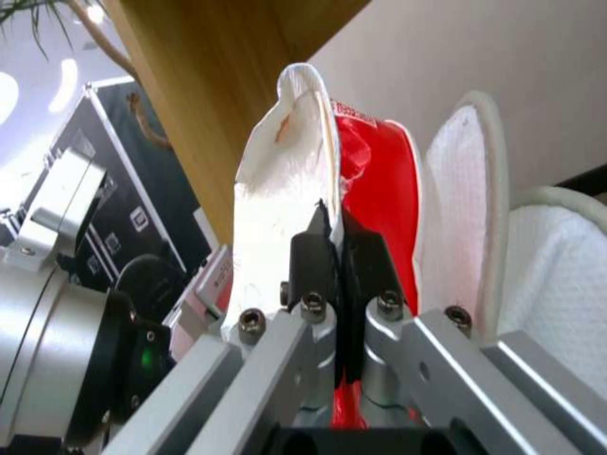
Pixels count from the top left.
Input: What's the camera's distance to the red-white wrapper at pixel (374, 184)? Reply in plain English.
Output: The red-white wrapper at pixel (374, 184) is at a depth of 16.2 centimetres.
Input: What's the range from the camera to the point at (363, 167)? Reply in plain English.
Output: Measured from the camera, the point at (363, 167) is 16.2 centimetres away.
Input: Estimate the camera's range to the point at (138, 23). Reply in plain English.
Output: Looking through the camera, the point at (138, 23) is about 37.4 centimetres away.
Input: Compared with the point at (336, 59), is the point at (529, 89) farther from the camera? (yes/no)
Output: No.
